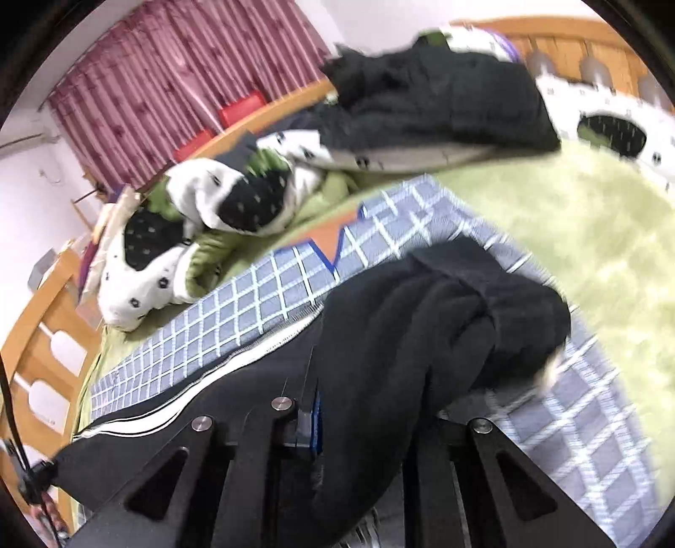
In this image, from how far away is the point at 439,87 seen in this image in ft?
1.178

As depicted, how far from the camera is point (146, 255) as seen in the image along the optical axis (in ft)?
1.397

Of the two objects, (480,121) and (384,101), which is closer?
(480,121)

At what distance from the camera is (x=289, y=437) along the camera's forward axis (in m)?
0.069

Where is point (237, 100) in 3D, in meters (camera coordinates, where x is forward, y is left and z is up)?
(1.506, 0.808, 1.442)

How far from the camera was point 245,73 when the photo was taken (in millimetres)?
1419

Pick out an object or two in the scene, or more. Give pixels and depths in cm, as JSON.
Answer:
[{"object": "checked sheet", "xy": [236, 311], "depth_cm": 38.3}, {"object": "dark jacket", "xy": [446, 101], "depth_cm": 35.7}]

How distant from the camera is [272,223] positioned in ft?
1.606

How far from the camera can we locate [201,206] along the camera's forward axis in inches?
15.77

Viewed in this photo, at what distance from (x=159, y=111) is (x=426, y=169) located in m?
2.190

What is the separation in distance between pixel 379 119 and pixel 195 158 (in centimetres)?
61.1

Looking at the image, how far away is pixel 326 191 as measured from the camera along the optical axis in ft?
1.706

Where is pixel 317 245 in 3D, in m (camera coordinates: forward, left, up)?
(0.384, 0.037, 0.062)

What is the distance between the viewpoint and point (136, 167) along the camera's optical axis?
1.487m

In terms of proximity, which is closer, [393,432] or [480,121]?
[393,432]

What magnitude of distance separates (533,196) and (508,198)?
1.75 inches

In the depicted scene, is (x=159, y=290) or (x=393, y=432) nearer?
(x=393, y=432)

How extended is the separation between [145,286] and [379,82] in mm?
668
